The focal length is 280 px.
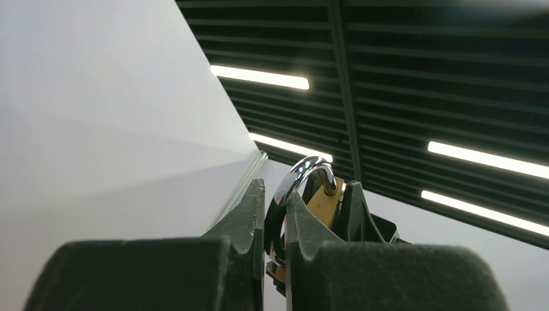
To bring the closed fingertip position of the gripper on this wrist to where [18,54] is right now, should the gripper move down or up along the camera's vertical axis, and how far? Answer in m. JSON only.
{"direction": "up", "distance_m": 0.197}

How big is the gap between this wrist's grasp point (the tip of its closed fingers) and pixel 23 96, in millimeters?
583

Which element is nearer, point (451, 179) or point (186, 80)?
point (186, 80)

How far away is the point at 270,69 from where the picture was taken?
11.153ft

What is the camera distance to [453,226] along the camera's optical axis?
846mm

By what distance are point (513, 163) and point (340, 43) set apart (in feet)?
6.720

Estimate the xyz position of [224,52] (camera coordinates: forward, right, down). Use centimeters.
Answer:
(355.2, -70.2, -135.4)

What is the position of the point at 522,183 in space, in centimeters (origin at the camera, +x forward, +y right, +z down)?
(279.4, 246.2, 24.8)

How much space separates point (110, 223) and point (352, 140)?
329.9cm

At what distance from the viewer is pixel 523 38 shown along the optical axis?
1919 mm

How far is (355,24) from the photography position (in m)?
2.447

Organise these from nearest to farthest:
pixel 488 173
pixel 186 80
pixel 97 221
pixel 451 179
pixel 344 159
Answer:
pixel 97 221, pixel 186 80, pixel 488 173, pixel 451 179, pixel 344 159

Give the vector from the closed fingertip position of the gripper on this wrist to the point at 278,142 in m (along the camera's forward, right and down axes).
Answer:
(4.329, -0.022, -0.268)

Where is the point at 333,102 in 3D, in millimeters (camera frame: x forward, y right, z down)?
(3330, 646, -664)

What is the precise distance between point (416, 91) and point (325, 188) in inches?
112.97

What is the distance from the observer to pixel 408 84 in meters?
2.681

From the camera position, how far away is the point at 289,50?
300.3 cm

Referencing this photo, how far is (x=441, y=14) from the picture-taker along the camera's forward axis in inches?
81.01

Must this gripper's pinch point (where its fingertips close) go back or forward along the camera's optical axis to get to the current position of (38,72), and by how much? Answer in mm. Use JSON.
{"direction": "forward", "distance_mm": 355}

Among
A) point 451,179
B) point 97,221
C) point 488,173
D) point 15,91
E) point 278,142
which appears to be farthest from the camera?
point 278,142

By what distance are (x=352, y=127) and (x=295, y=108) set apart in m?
0.800

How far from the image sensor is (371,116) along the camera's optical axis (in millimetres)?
3210

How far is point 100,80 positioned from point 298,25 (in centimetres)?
245.4

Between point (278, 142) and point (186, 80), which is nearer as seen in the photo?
point (186, 80)

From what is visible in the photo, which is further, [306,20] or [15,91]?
[306,20]

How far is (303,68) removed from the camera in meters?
3.112

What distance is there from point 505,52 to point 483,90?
1.272 ft
